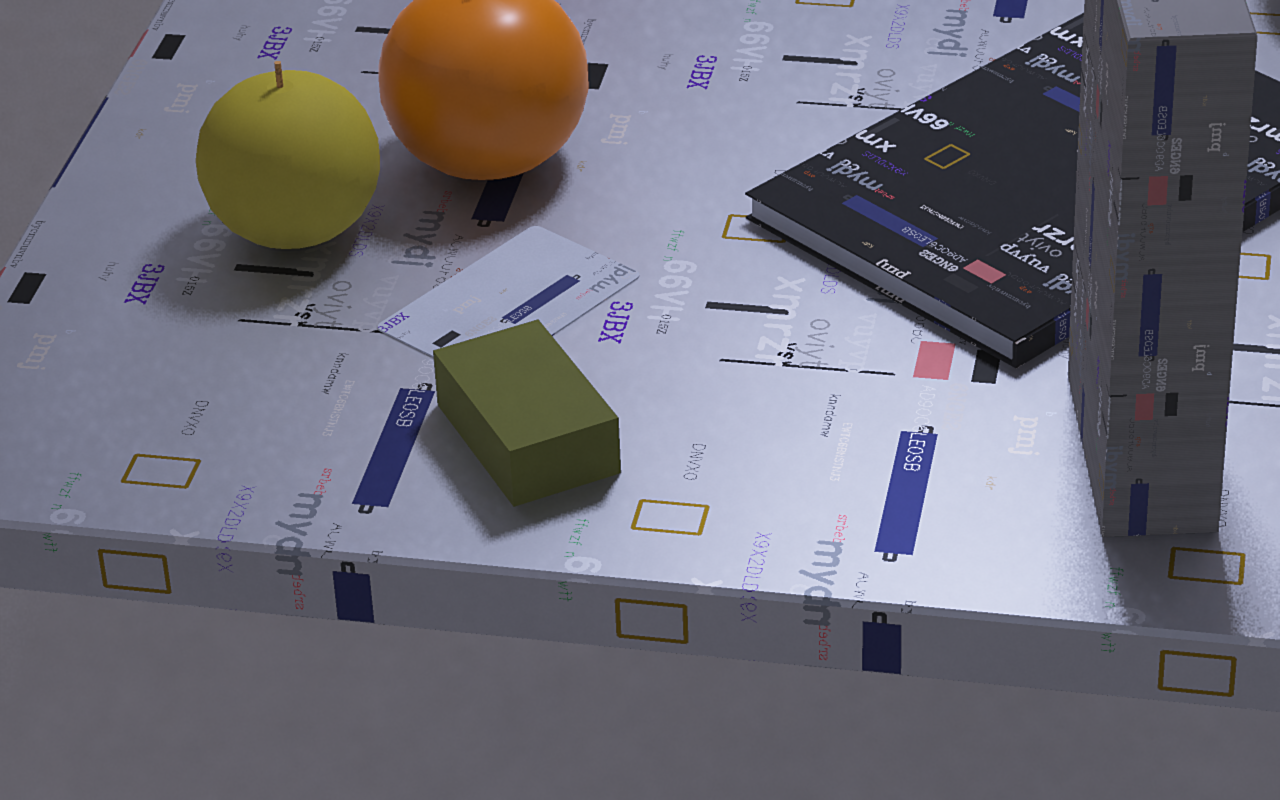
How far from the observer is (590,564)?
1.158 metres

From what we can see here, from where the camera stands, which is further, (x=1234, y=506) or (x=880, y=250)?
(x=880, y=250)

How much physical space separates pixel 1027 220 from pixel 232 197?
0.956 ft

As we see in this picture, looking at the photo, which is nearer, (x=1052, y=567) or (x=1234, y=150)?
(x=1234, y=150)

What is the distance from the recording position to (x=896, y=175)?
1323mm

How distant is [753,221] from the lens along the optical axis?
132.0 centimetres

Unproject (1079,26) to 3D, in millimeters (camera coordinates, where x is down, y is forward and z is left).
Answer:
(-149, 1408, -176)

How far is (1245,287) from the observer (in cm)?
127.5

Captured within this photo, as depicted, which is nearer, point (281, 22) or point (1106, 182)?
point (1106, 182)

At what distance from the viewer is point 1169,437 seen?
1.136 metres

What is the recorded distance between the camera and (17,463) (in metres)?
1.214

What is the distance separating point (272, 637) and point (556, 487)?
1.129 m

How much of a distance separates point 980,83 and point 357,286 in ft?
0.862

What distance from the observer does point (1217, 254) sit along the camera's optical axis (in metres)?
1.095

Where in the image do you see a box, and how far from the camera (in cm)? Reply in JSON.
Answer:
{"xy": [1158, 255], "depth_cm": 109.4}

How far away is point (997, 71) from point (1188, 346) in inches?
11.45

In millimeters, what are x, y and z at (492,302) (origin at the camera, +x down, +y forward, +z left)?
(-36, 1283, 54)

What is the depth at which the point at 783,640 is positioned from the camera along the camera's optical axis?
3.779 ft
